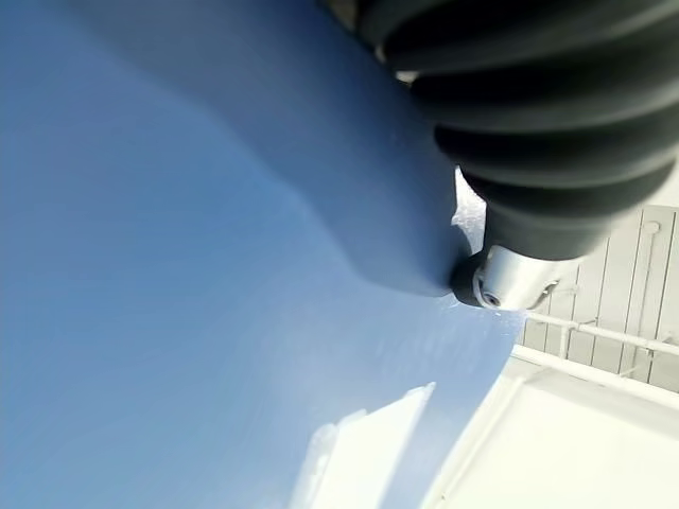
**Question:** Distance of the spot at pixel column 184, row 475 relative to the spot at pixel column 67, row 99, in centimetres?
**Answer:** 11.4 cm.

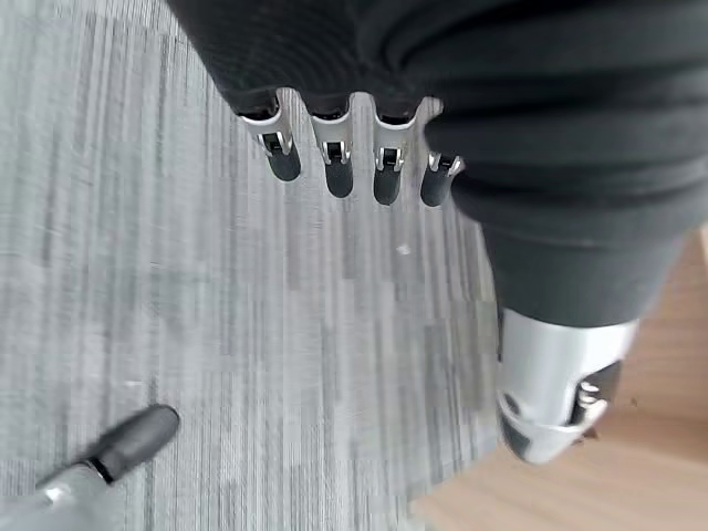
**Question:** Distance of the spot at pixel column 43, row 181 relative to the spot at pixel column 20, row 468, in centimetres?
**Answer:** 38.4 cm.

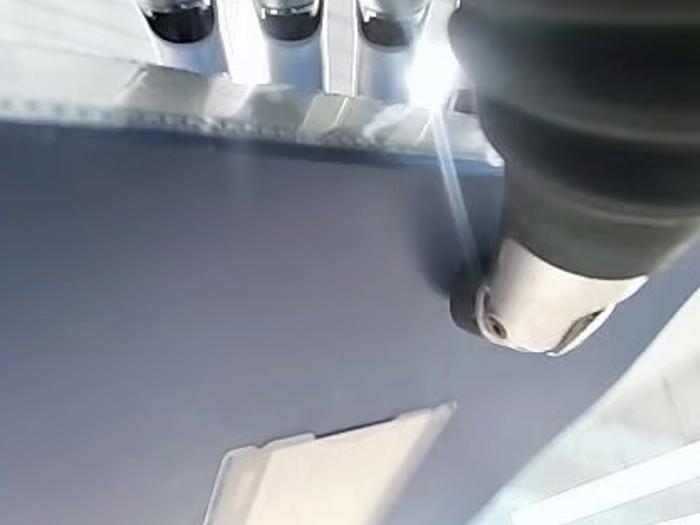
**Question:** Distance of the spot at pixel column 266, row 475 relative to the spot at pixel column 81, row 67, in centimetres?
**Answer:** 8.9 cm.

